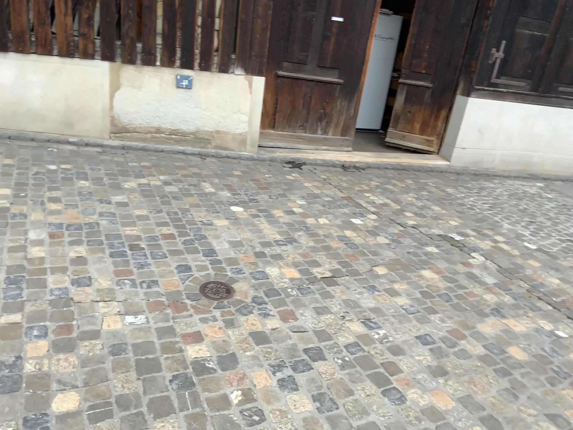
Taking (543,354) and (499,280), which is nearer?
(543,354)

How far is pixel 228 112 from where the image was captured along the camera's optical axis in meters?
4.80

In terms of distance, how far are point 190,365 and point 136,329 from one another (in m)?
0.33

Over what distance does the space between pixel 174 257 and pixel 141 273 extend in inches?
10.3

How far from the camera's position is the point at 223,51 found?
14.9 feet

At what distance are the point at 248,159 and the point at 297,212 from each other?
129 cm

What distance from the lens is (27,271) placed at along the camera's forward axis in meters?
2.40

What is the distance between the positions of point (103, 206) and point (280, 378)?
1.91 m

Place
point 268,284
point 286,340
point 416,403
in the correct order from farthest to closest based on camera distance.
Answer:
point 268,284, point 286,340, point 416,403

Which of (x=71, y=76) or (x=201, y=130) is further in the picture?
(x=201, y=130)

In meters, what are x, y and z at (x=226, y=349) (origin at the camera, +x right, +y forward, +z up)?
(-0.25, 2.10, -0.59)

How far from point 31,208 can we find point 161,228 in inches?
32.6

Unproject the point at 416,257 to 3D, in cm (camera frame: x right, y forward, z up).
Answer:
(93, 328, -29)

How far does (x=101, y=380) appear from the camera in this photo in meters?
1.83

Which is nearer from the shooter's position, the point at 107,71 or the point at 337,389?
the point at 337,389

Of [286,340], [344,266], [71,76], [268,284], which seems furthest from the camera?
[71,76]

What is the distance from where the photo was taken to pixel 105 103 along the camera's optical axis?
440cm

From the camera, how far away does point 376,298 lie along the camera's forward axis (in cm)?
269

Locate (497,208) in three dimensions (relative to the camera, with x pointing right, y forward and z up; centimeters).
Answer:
(213, 470, 7)

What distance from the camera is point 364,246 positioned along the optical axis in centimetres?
333

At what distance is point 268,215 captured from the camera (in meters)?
3.61

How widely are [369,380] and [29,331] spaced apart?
57.5 inches

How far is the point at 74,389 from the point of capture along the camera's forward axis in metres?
1.77
